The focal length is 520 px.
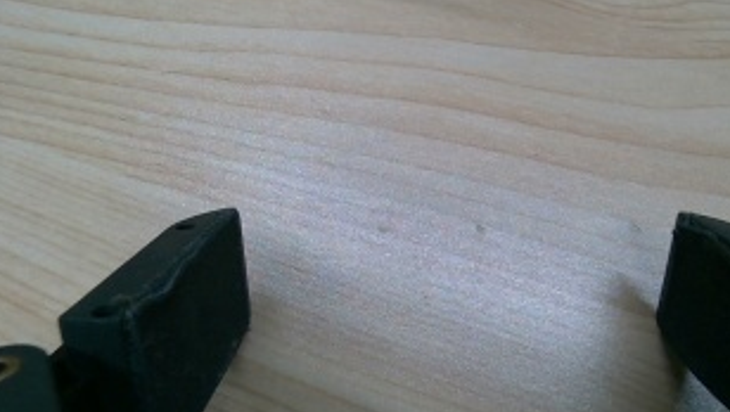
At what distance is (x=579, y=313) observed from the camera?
0.097 metres

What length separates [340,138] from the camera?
121mm

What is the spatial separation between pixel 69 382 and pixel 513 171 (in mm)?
89

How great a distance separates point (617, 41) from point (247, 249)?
0.347ft

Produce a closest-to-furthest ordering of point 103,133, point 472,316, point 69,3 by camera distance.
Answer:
point 472,316 < point 103,133 < point 69,3

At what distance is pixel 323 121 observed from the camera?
0.406 ft

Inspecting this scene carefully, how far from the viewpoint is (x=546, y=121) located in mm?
119

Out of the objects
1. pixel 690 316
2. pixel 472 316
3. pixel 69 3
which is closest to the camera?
pixel 690 316

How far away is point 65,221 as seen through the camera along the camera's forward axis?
116mm

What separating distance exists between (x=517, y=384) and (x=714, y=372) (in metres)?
0.032

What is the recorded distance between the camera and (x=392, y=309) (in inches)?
3.95

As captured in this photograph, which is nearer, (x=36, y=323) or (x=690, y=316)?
(x=690, y=316)

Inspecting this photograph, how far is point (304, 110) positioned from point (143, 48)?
0.048 meters

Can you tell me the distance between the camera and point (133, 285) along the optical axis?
0.219 feet

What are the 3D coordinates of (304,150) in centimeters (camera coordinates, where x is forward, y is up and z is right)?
(12.0, 1.3, -1.3)

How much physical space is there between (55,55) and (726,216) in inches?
6.54

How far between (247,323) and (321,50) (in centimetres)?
7.2

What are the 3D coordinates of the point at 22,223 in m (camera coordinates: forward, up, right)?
(0.117, -0.004, -0.073)

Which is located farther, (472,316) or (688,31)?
(688,31)

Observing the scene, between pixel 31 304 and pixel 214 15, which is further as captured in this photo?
pixel 214 15

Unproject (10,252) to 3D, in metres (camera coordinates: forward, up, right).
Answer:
(0.114, -0.010, -0.073)

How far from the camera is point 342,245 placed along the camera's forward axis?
10.8 centimetres

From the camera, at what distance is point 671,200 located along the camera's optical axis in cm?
10.7
